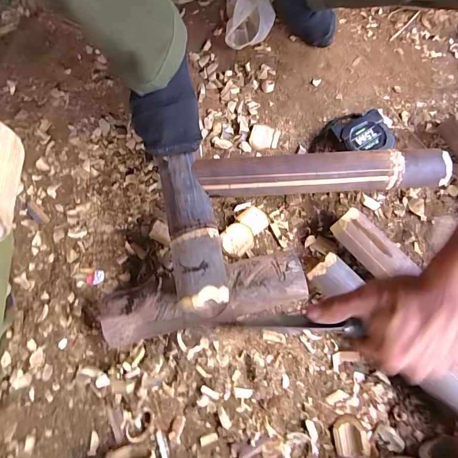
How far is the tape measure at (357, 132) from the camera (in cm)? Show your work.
Endpoints: (328, 129), (391, 129)
Actual size ~ 10.2 cm
Size in the image = 391 - 328 = 63 px
Focal length ~ 340 px
Depth = focal length * actual size / size in the image = 340 * 10.2 / 63 = 55.0 cm
